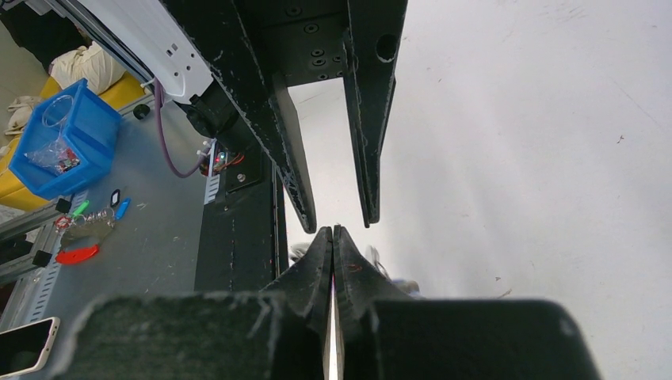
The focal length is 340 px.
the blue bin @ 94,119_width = 24.8 centimetres.
